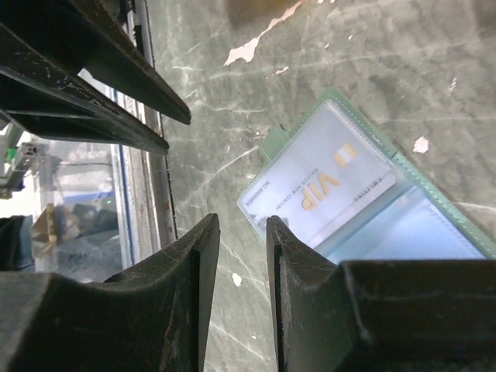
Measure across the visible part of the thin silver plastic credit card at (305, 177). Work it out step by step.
Actual span ~ 6.1 cm
Endpoints: (281, 151), (347, 221)
Span in the image = sqrt((347 - 281)**2 + (221 - 151)**2) = 96 px
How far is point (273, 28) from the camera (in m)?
0.216
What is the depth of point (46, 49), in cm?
16.0
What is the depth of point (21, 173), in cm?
79.1
